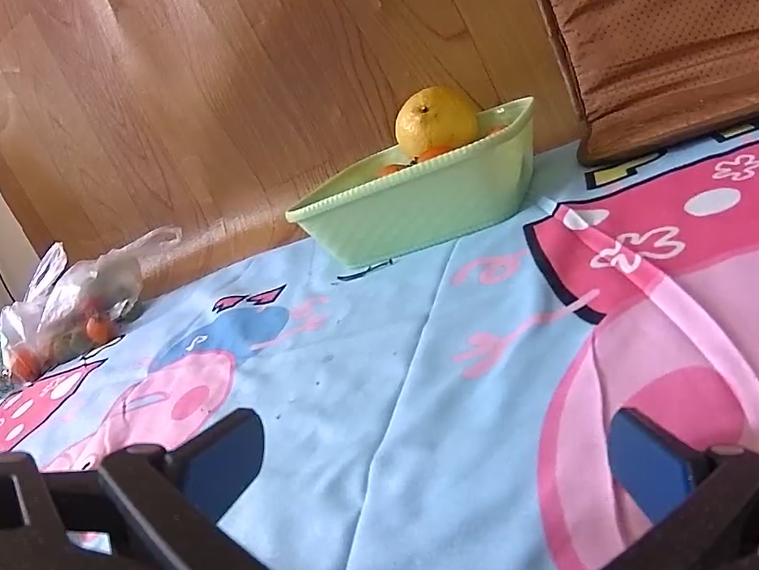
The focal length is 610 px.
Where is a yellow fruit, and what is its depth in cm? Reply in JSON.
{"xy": [436, 116], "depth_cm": 45.7}
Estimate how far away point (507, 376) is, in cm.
22.3
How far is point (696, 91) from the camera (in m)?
0.428
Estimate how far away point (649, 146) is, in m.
0.365
